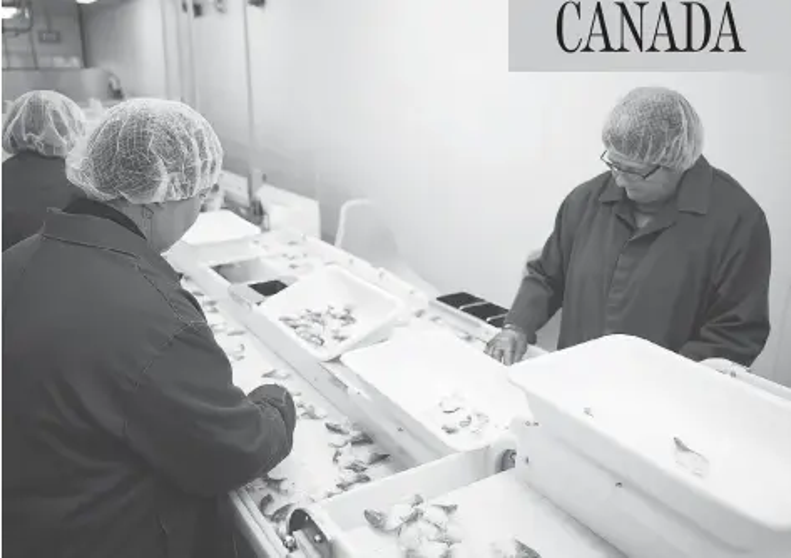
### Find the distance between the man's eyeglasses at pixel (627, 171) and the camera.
213.7 centimeters

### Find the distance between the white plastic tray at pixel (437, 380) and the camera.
202.3 centimeters

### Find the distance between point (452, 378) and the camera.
202.1 centimeters

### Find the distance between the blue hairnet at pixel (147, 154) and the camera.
172.0 centimeters

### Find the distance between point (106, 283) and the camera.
157.6 centimeters

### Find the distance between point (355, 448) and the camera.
190.6 centimeters

